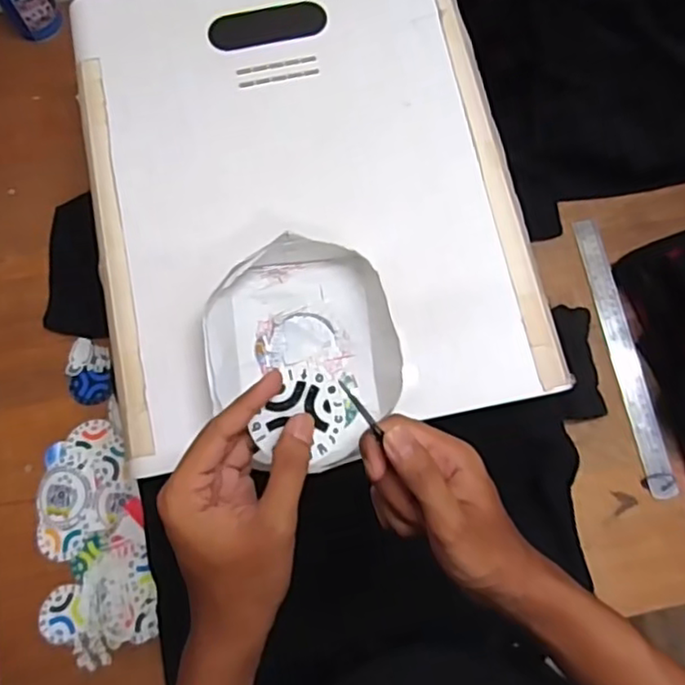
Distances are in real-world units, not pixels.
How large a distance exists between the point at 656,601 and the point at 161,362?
0.569 m

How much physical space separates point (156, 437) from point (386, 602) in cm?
32.7

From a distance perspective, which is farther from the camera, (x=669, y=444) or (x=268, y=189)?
(x=669, y=444)

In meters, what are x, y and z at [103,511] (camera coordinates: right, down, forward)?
(-0.262, 0.184, 0.699)

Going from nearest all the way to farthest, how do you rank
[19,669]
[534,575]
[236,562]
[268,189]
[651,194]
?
[236,562] → [534,575] → [268,189] → [19,669] → [651,194]

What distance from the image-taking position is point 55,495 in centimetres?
69.3

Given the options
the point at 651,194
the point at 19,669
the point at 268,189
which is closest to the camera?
the point at 268,189

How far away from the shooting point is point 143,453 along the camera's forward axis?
56.0cm

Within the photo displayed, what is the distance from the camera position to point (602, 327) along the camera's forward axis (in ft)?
2.532

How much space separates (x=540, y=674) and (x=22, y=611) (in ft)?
1.713

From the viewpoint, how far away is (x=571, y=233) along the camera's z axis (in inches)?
31.03

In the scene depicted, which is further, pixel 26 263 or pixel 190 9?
pixel 26 263

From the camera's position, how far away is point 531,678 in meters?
0.462

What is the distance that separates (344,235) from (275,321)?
0.102 m

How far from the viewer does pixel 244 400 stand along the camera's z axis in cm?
37.0

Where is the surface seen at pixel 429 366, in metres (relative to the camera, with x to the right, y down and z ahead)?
(0.077, 0.020, 0.578)

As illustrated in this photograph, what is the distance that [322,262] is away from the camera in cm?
58.1

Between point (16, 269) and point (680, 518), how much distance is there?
2.664ft

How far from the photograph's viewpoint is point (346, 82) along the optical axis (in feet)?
2.066

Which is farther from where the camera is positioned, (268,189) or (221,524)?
(268,189)

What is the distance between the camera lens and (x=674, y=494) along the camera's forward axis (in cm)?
72.7

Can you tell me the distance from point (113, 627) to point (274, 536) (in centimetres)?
41.7

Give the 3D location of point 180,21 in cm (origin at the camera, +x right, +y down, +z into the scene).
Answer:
(-17.0, -33.6, 63.9)
